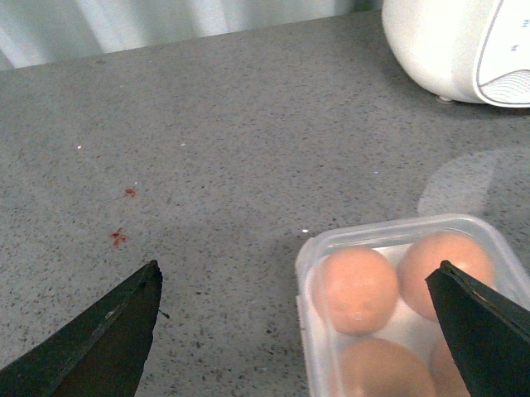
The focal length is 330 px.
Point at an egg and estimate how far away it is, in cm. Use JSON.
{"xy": [356, 291], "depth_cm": 14.5}
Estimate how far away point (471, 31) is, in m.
0.23
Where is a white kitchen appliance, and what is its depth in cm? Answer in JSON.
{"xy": [464, 49], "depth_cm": 24.4}
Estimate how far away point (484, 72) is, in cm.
24.5
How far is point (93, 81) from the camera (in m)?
0.43
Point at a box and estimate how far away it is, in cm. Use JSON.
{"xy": [508, 270], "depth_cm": 13.9}
